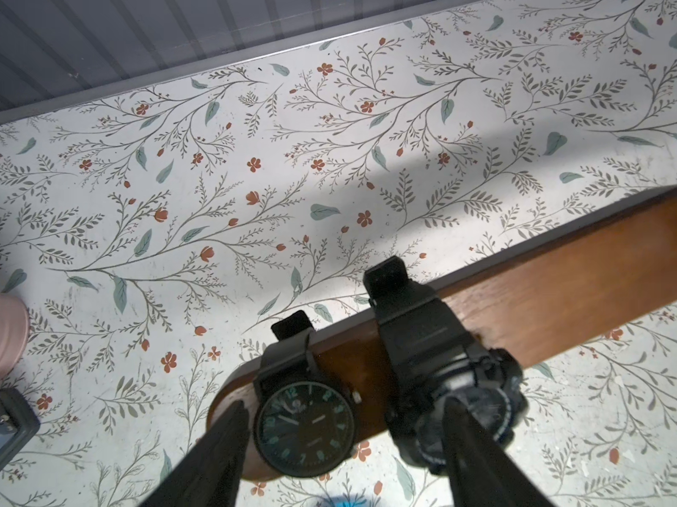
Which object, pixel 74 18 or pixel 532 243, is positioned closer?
pixel 532 243

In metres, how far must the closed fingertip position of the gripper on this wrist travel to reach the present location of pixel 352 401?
0.015

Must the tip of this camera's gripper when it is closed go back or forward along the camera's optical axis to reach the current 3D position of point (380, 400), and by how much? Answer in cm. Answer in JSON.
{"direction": "forward", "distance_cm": 1.9}

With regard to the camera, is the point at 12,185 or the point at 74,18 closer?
the point at 74,18

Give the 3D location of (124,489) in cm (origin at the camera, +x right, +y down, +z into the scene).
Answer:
(-18.9, 19.6, 25.1)

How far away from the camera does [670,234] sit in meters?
0.117

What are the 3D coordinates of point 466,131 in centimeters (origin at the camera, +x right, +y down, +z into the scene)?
(14.2, -12.6, 31.3)

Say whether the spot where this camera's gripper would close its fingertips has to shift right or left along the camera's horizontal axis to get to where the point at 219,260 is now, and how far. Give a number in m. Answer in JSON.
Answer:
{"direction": "left", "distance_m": 0.124}

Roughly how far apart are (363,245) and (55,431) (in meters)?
0.336

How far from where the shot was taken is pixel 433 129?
1.037 feet

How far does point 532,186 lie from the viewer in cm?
29.0

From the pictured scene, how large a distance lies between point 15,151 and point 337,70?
0.415m

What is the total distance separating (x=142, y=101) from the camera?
14.26 inches

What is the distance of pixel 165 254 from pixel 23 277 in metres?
0.164

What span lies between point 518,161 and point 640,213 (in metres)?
0.206

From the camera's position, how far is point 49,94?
392 millimetres

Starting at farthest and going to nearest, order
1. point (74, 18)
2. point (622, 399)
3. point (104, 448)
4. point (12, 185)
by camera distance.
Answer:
point (12, 185) > point (74, 18) > point (104, 448) > point (622, 399)

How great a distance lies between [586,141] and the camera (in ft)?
0.974

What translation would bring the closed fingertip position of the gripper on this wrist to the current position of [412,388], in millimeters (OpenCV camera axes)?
(25, -7, 3)

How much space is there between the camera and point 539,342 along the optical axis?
118mm

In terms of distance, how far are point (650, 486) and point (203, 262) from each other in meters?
0.424

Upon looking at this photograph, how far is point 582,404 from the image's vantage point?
237 mm

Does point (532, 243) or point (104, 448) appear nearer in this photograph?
point (532, 243)

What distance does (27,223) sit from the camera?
33.1 centimetres

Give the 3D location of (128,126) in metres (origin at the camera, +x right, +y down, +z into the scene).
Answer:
(-0.261, -0.148, 0.354)

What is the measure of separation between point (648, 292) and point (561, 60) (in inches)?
12.97

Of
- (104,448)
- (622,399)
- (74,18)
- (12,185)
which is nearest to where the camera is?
(622,399)
